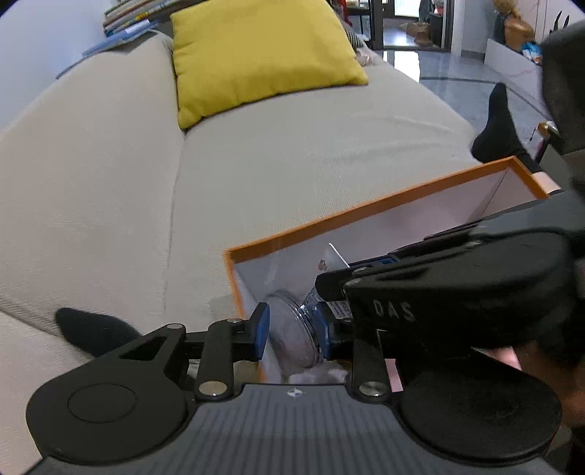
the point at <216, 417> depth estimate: 2 in
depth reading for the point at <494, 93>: 14 in
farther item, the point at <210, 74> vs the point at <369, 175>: the point at <210, 74>
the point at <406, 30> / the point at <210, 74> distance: 109 in
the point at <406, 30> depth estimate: 79 in
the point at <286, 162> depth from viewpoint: 16 in
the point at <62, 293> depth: 8 in
